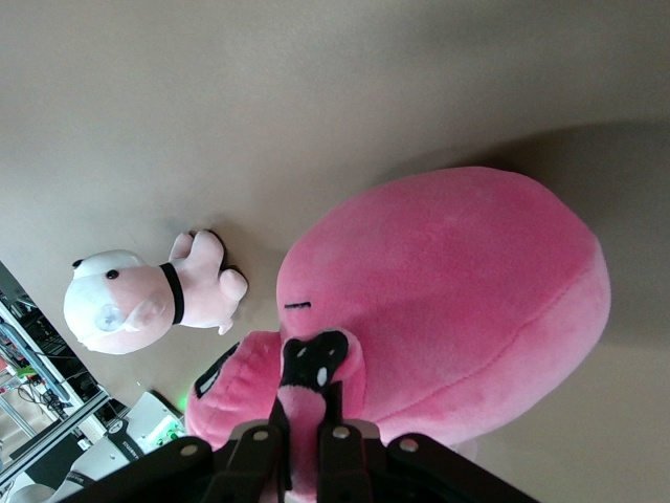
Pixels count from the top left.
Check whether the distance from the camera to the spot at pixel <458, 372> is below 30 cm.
yes

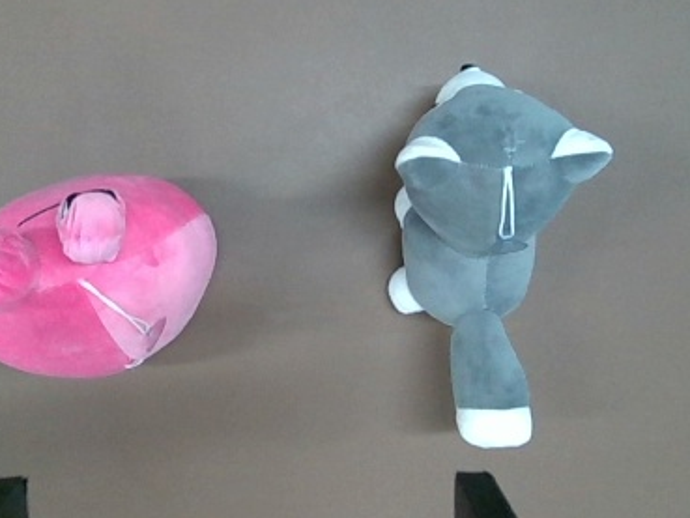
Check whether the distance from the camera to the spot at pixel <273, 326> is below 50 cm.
no

